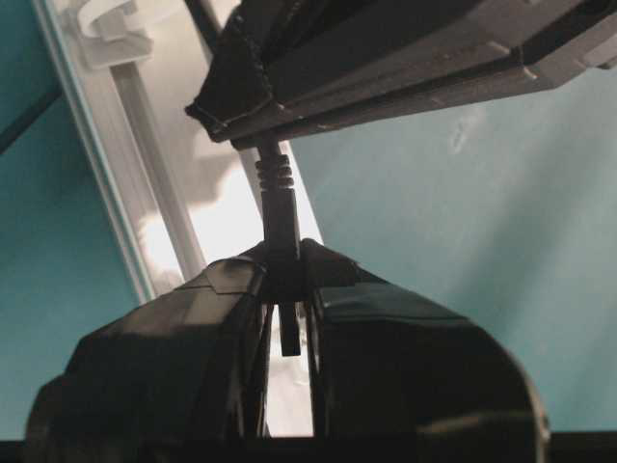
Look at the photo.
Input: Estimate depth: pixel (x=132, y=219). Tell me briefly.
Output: About 6.9 inches.
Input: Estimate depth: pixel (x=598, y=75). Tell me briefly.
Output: About 12.0 inches.
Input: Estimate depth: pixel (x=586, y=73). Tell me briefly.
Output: About 11.9 inches.
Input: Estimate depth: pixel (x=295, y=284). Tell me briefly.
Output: About 5.9 inches.
